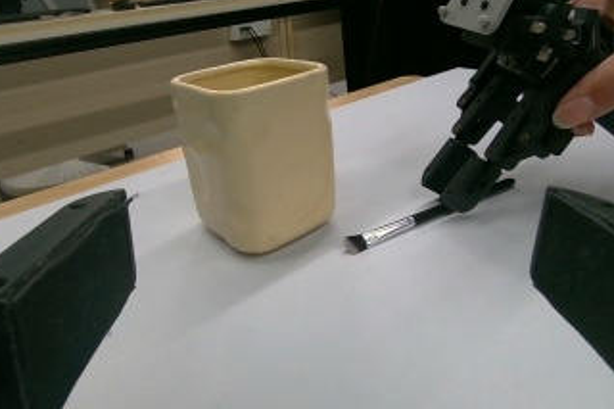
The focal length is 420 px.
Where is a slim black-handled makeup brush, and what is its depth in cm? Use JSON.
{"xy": [361, 240], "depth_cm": 26.7}
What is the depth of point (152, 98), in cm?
146.9
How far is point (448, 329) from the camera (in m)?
0.202
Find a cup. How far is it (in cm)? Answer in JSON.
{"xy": [250, 104], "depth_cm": 22.4}
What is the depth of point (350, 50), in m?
1.584
